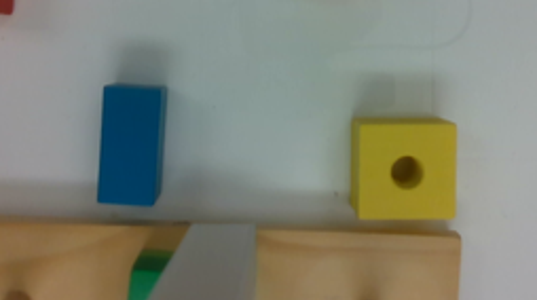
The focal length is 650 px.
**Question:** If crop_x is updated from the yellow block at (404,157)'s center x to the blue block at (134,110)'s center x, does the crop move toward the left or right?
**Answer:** Left.

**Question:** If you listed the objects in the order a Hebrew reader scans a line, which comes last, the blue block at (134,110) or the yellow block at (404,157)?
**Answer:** The blue block.

